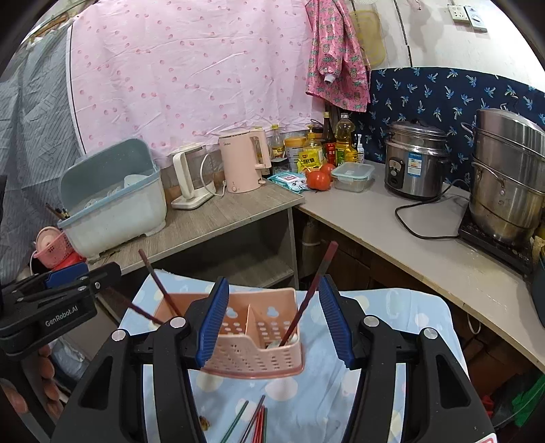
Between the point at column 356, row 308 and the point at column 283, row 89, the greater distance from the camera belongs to the point at column 283, row 89.
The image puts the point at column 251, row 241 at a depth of 109.6 centimetres.
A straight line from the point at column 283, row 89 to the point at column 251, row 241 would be 80.8 centimetres long.
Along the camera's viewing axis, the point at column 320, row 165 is 86.2 centimetres out.
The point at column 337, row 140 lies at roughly 85.6 centimetres from the camera.
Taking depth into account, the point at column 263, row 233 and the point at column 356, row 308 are 95.7 centimetres apart.
